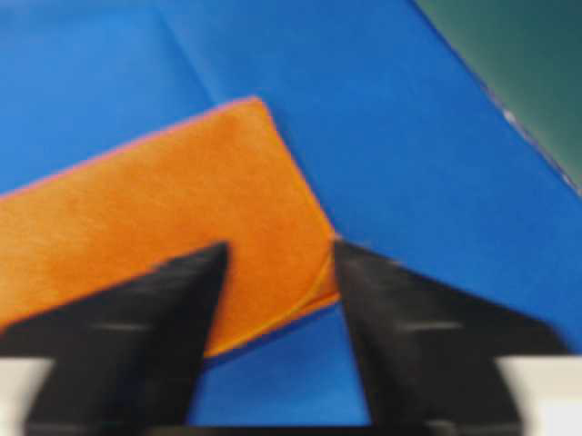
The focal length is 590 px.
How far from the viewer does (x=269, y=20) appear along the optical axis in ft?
1.435

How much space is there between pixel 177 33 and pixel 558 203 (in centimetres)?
28.8

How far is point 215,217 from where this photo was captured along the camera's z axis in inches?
13.94

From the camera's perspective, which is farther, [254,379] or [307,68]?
[307,68]

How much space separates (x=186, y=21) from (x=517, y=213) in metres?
0.274

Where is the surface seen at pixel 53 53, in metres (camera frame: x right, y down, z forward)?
(-0.172, -0.128, 0.434)

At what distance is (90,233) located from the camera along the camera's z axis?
34.4cm

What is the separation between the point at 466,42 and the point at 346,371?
10.13 inches

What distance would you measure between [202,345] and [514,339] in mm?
72

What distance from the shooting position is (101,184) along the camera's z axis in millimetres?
363

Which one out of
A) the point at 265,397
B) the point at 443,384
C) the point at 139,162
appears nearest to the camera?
the point at 443,384

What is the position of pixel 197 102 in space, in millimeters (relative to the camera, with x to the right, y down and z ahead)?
(-61, -85, 402)

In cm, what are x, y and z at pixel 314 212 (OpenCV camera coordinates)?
(1.6, -0.9, 35.3)

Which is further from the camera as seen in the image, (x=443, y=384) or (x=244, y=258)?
(x=244, y=258)

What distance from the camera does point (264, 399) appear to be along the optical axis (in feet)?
0.993

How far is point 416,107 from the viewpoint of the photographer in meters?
0.389

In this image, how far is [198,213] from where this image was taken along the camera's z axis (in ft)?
1.165

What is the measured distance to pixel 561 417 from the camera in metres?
0.077

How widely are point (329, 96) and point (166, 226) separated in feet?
0.463

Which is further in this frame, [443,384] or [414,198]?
[414,198]

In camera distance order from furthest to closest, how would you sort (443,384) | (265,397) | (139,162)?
(139,162)
(265,397)
(443,384)

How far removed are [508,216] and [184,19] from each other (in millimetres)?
274

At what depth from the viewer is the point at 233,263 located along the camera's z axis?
13.33 inches
